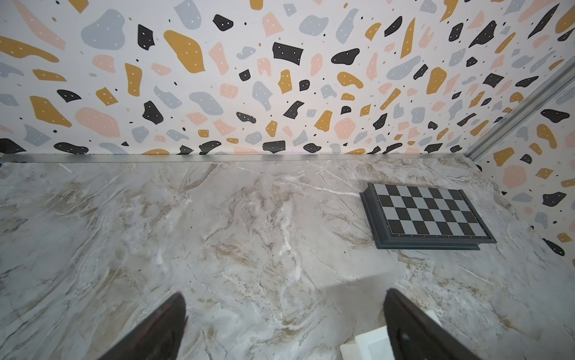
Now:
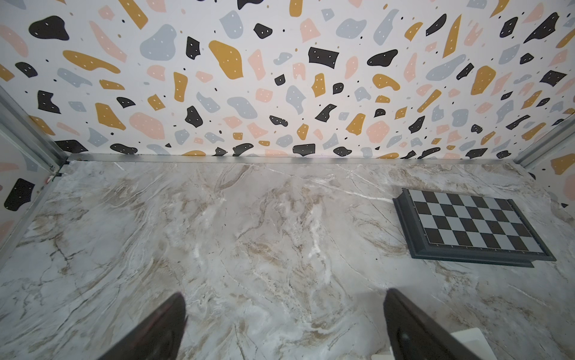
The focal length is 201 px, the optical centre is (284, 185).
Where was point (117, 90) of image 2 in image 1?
[57, 82]
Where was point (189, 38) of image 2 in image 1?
[140, 26]
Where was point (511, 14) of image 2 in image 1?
[458, 20]
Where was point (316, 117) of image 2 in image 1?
[284, 114]
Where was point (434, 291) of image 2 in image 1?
[397, 278]
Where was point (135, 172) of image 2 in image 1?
[86, 174]
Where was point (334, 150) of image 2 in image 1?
[304, 147]
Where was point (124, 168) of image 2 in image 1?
[72, 169]
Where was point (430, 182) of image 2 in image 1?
[393, 176]
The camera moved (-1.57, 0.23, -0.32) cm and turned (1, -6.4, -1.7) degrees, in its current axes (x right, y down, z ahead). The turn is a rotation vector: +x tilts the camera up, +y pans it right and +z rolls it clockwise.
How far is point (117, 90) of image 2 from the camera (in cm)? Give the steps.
In image 1: (57, 82)
Lens distortion: small, but non-square pixels can throw off triangulation
Estimated depth ≈ 34.0 cm
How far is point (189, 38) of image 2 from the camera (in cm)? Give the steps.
In image 1: (140, 26)
Lens distortion: small, but non-square pixels can throw off triangulation
Estimated depth ≈ 29.5 cm
